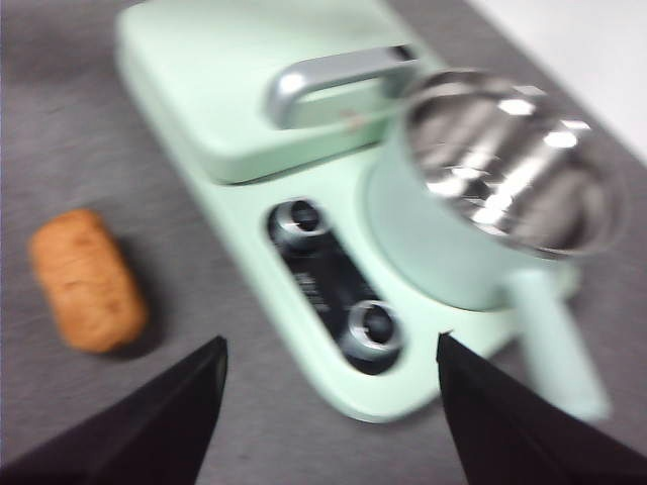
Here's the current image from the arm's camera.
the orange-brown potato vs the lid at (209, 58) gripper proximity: The orange-brown potato
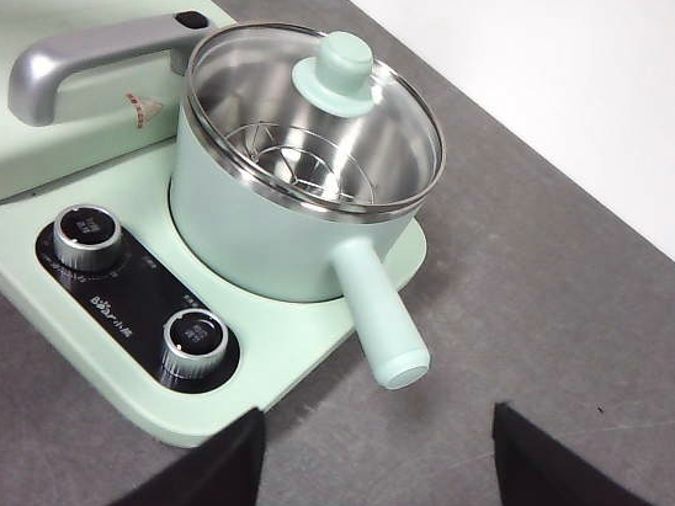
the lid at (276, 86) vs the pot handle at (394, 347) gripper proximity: The pot handle
